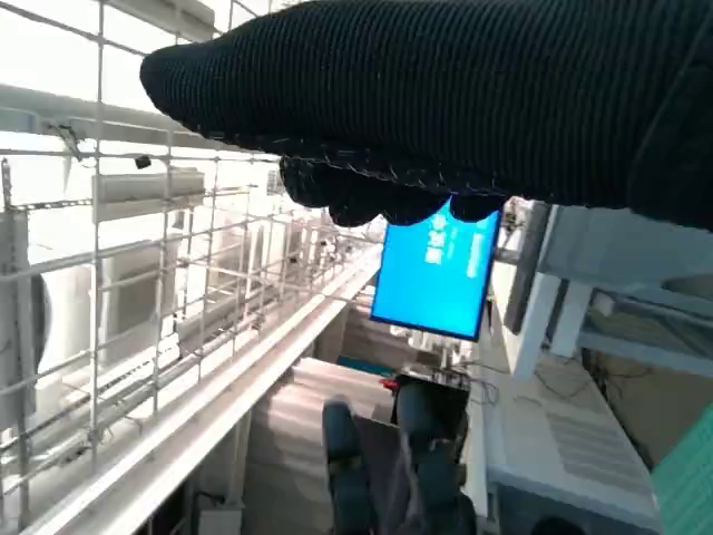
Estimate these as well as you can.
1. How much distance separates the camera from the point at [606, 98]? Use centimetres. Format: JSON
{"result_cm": 5.2}
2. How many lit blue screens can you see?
Just one
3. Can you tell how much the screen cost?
No, I can't tell the screen's price from what I see.
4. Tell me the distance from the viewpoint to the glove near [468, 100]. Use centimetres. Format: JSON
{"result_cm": 5.7}
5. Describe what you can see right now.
I see a dark ribbed glove across the top of a tilted view, with a bright blue screen, a metal wire grid on the left, pale furniture or equipment on the right, and dark gripper fingers at the bottom.
